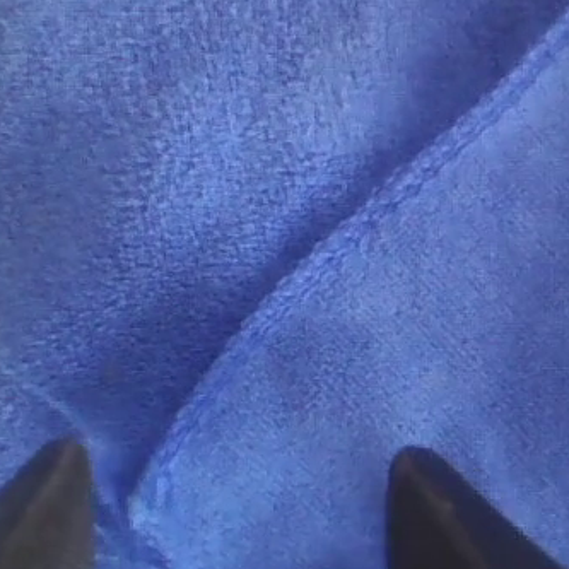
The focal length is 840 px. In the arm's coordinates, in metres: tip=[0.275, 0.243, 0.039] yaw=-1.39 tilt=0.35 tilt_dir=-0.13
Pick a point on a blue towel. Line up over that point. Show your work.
Blue towel: pixel (253, 202)
Spot straight below the gripper: (216, 465)
Offset right in the picture ≈ 0.006 m
Offset up in the picture ≈ 0.046 m
Picture right, in the arm's axes = (cos(yaw), sin(yaw)) = (cos(-1.39), sin(-1.39)) = (0.180, -0.984)
Picture up, in the arm's axes = (-sin(yaw), cos(yaw)) = (0.984, 0.180)
Move = offset right * picture right + offset up * picture up = 0.006 * (0.180, -0.984) + 0.046 * (0.984, 0.180) = (0.046, 0.002) m
Goal = tip + move = (0.275, 0.243) + (0.046, 0.002) = (0.321, 0.245) m
Length of the move = sqrt(0.046^2 + 0.002^2) = 0.046 m
Lined up to begin with (within 0.02 m)? 0.046 >= 0.02, so no
